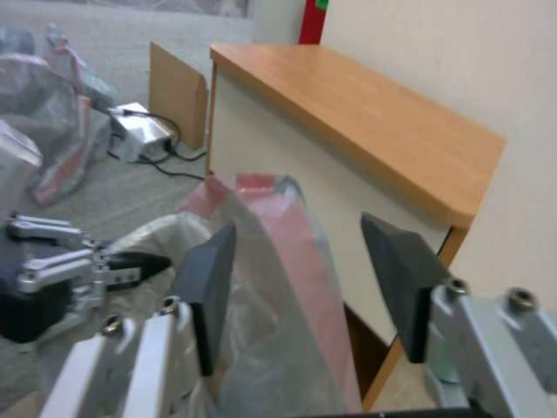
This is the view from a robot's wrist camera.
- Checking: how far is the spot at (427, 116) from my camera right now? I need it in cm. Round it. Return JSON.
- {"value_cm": 47}
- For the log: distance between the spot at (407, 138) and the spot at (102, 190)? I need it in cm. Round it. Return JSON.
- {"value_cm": 82}
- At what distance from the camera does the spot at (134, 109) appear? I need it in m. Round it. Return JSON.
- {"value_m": 1.11}
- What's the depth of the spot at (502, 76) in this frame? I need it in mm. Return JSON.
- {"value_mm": 502}
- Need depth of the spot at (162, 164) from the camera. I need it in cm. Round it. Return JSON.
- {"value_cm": 99}
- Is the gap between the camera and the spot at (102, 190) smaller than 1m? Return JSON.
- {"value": true}
